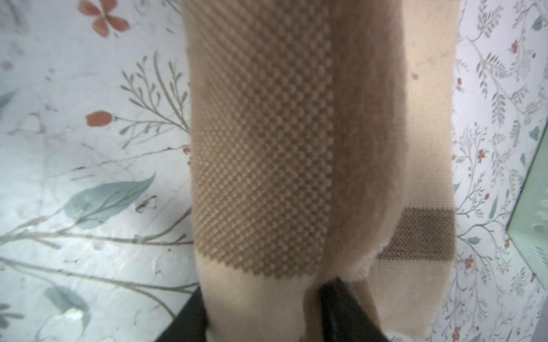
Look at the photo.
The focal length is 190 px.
In the real scene, the spot at x=324, y=306 and the spot at x=431, y=221 are separated by 0.133 m, point to point.
The distance between the camera and the spot at x=423, y=193 comes out to 0.151 m.
From where the picture was taken, the spot at x=143, y=143 is about 0.081 m away.
